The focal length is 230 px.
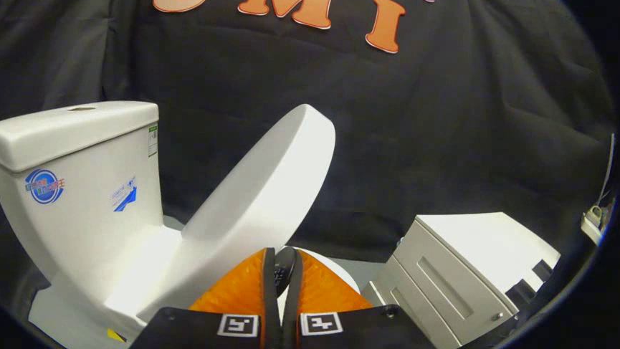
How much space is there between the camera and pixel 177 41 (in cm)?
80.0

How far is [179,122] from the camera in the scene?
990mm

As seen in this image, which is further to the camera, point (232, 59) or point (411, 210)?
point (411, 210)

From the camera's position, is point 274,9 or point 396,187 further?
point 396,187

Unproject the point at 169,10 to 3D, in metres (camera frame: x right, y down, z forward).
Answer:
(-0.685, -0.946, 0.700)

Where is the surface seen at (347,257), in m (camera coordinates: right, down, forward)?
(0.267, 0.641, 1.446)

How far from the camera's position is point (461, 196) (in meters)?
1.375

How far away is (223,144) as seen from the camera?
1.063 m

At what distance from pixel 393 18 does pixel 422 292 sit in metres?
1.333

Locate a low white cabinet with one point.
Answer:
(460, 271)

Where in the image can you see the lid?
(266, 185)

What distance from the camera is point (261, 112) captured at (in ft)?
3.341

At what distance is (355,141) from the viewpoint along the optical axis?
114.0 centimetres

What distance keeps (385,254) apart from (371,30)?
62.60 inches

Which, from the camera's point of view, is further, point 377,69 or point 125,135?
point 377,69

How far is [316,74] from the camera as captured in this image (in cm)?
97.3

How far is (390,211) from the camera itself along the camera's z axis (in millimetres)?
1344

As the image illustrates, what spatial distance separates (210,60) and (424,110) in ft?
3.769

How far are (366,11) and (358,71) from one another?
392 millimetres
